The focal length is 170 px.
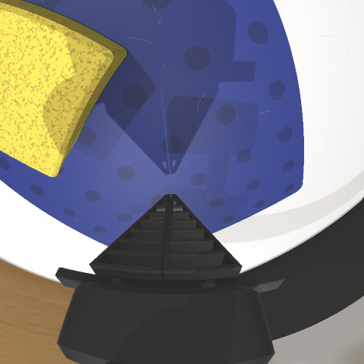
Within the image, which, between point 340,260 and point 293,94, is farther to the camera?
point 340,260

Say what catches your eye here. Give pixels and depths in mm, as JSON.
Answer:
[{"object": "sponge", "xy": [38, 86], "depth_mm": 37}]

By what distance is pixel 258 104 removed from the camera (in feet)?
0.322

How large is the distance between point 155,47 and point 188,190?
110 mm

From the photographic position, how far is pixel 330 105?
0.101 meters

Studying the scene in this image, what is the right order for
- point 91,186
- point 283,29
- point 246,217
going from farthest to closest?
point 246,217 → point 91,186 → point 283,29

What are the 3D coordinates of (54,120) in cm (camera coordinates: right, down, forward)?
(-4.6, -2.2, 4.8)

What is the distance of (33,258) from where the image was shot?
22.5 centimetres

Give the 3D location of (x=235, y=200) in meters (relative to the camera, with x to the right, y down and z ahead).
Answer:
(0.053, 0.018, 0.167)

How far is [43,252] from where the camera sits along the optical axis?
205 millimetres

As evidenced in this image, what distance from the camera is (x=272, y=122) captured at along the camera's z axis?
4.30 inches

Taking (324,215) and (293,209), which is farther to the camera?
(324,215)

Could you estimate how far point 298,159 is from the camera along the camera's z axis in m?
0.141

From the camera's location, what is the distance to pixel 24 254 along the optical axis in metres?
0.211

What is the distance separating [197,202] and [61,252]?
0.741 ft

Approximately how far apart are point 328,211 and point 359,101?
9.79 inches

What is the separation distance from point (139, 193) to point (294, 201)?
0.196 metres

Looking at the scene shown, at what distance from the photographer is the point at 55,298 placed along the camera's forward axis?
31.9 cm
